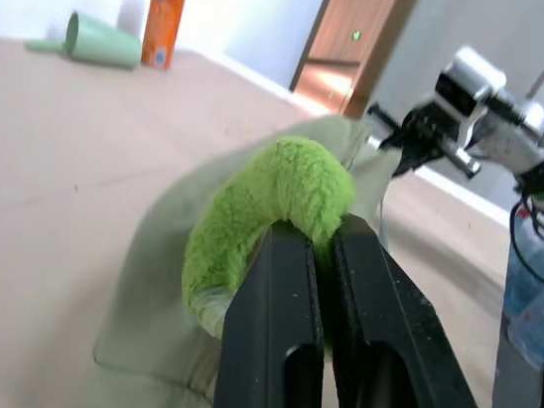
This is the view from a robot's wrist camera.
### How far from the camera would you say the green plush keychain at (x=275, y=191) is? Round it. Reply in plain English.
Close to 4 in.

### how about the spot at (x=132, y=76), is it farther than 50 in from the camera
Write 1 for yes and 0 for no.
0

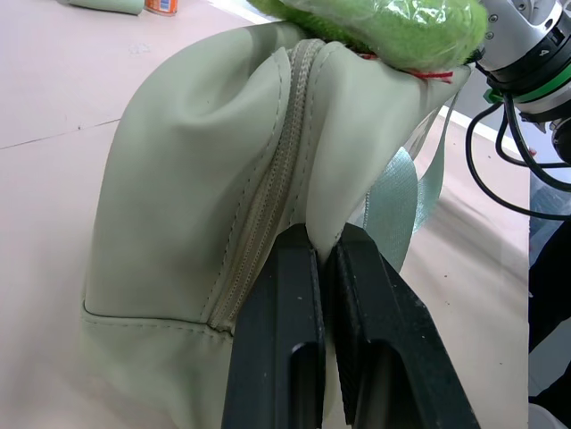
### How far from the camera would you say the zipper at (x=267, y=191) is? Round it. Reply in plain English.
Close to 4 in.

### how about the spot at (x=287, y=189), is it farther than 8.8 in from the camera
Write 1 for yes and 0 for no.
0

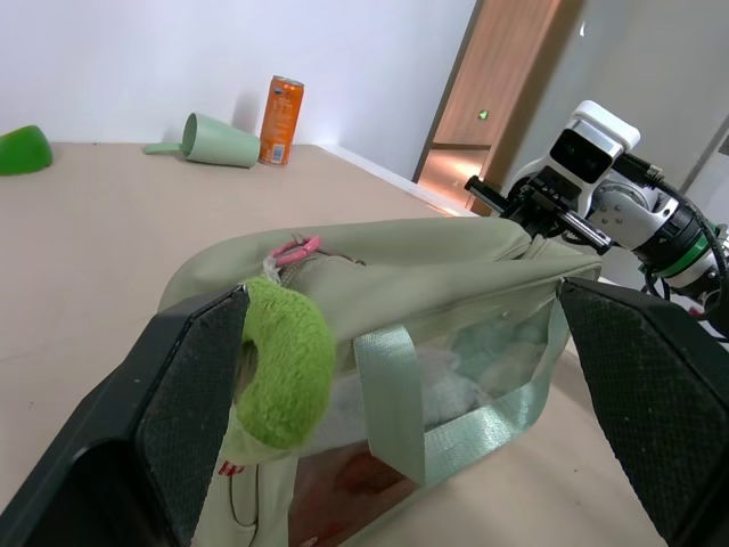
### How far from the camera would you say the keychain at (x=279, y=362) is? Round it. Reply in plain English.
Close to 4 in.

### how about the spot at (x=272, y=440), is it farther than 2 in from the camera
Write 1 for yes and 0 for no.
1

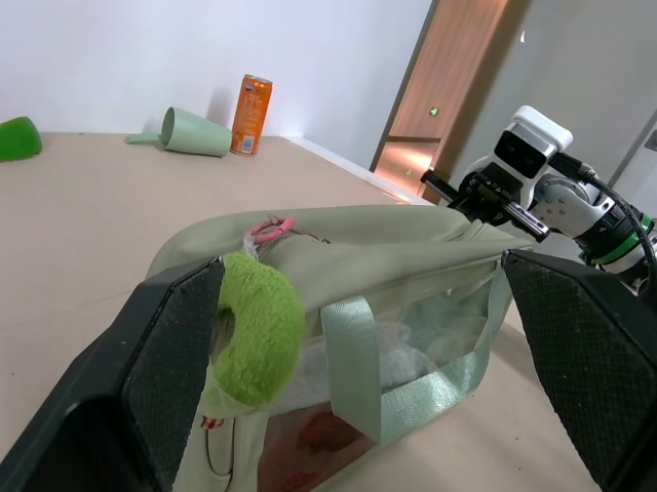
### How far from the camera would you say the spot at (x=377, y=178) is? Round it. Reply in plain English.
Close to 36 in.

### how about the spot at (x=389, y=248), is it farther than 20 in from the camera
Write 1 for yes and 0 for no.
0

